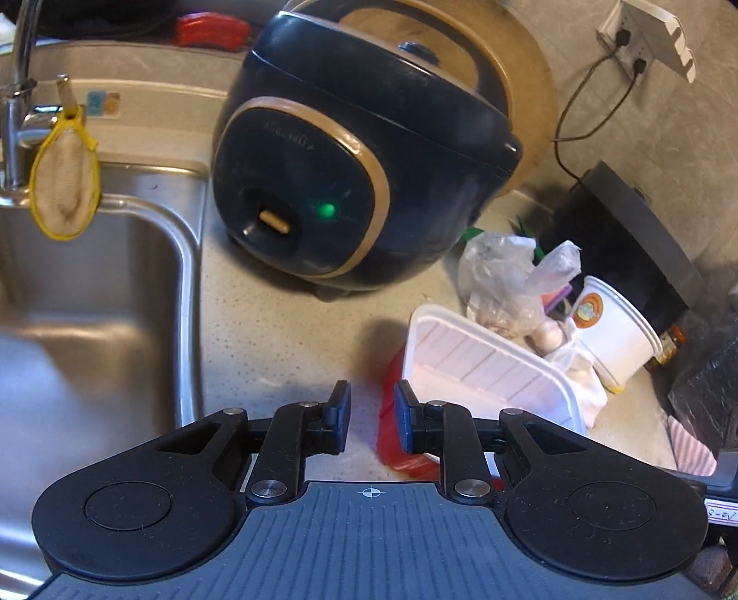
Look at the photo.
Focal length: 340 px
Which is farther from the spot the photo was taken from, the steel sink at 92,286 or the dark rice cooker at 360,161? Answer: the steel sink
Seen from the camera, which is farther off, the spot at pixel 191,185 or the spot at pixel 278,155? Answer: the spot at pixel 191,185
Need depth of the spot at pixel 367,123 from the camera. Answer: 15.3 cm
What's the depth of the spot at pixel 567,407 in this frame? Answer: 24.5 cm
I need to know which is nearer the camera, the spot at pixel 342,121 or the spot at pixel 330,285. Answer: the spot at pixel 342,121
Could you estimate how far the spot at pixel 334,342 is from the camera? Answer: 25.4 cm
